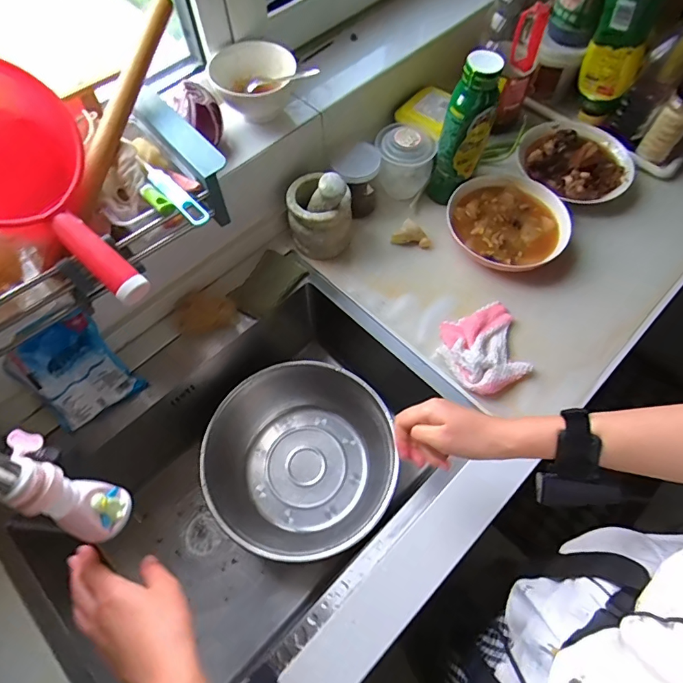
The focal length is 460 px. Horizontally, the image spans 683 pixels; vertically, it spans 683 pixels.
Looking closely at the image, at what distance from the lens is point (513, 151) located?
898 mm

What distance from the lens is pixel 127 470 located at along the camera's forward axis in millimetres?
787

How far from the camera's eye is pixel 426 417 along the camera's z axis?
1.564 ft

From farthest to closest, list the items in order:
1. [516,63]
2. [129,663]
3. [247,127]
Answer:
[516,63]
[247,127]
[129,663]

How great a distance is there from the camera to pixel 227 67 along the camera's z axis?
711mm

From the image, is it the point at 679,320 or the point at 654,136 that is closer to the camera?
the point at 654,136

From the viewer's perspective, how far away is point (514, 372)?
2.266ft

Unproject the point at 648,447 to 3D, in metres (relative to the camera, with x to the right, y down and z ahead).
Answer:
(0.274, 0.094, 0.406)

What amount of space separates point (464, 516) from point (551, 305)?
412 mm

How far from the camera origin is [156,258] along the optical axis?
735mm

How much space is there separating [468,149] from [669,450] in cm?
57.3

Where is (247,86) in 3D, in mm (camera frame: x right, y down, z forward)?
(-145, -394, 703)

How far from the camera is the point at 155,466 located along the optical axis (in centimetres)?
80.7

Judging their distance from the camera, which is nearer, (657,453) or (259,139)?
(657,453)

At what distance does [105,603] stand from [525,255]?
74.4cm

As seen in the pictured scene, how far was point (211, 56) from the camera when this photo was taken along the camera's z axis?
690 mm

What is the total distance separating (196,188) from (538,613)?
0.595m

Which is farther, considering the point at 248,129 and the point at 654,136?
the point at 654,136

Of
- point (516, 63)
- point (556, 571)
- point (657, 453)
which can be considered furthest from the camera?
point (516, 63)

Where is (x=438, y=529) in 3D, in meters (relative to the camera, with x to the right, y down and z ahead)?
(0.124, 0.241, 0.584)

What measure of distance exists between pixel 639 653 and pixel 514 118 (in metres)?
0.935

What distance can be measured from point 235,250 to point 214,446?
323 millimetres

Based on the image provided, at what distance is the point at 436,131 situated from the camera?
2.650 feet
